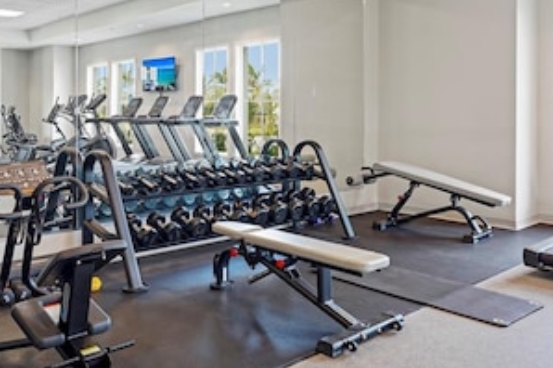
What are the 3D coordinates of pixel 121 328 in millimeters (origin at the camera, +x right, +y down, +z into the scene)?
(-918, 840, 3449)

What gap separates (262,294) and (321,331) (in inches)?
29.1

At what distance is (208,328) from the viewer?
350 cm

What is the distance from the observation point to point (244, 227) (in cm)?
391

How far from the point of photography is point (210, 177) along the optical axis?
18.1ft

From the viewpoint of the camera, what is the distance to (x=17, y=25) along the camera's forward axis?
5.19 metres

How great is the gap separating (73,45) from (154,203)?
5.50 ft

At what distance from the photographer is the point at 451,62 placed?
23.1 ft

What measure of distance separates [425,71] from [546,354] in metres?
4.52

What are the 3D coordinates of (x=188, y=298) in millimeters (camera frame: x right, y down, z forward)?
(-609, 765, 4014)

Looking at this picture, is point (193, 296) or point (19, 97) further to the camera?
point (19, 97)

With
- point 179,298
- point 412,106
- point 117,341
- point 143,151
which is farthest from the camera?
point 412,106

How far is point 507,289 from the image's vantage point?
4.53 metres

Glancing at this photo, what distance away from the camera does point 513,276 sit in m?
4.88

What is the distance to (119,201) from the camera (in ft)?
13.4

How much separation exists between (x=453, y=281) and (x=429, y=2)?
3865mm

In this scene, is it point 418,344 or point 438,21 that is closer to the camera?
point 418,344

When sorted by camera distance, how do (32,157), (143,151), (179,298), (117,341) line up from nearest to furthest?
(117,341), (179,298), (32,157), (143,151)

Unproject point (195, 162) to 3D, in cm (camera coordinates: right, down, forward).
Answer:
(-91, -24, 651)

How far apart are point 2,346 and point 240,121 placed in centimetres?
462

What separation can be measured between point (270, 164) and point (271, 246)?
2657mm

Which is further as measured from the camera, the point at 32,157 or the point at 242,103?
the point at 242,103

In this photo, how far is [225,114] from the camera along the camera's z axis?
6.92 metres
